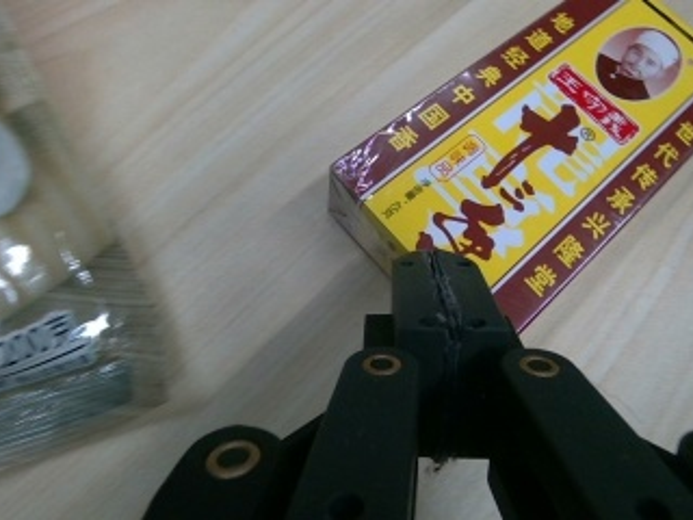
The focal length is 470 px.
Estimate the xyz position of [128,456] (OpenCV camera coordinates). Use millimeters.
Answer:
(-51, 46, 116)

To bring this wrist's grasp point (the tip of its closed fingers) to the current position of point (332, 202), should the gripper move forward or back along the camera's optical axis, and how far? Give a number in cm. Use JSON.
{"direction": "forward", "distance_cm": 1.9}

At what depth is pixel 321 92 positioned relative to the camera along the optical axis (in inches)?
5.91

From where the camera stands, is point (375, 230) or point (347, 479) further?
point (375, 230)

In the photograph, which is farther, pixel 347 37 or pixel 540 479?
pixel 347 37

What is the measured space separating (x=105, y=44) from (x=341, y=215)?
9.3 centimetres

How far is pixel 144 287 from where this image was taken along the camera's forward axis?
129 mm

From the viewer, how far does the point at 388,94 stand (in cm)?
15.1

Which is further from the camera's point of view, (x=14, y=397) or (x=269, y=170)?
(x=269, y=170)

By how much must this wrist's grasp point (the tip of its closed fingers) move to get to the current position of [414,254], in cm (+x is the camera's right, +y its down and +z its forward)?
(-0.6, -0.9, -1.3)

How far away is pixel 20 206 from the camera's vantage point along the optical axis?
11.2 centimetres

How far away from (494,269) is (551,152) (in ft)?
0.13

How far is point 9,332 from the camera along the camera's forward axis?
0.357 ft

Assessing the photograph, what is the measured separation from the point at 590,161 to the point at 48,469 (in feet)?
0.51

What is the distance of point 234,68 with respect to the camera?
151 mm

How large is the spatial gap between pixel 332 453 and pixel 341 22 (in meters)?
0.15

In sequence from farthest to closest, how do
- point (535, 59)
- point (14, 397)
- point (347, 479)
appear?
point (535, 59) > point (14, 397) > point (347, 479)

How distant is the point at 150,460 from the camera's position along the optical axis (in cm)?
11.6

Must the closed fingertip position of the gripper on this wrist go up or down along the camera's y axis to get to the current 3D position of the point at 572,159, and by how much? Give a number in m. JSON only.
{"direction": "up", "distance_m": 0.035}

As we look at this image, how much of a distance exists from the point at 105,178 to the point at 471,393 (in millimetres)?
116

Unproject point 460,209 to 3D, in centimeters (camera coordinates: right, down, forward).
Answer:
(2.9, -1.3, 11.7)

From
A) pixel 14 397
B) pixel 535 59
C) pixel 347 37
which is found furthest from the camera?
pixel 347 37

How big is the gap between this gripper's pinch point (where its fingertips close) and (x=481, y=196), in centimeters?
2.8

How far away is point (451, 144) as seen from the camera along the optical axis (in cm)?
12.1

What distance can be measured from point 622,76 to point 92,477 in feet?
0.57

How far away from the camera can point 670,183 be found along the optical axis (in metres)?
0.15

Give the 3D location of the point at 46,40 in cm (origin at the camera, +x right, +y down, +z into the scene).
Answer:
(-9.0, -6.7, 15.0)
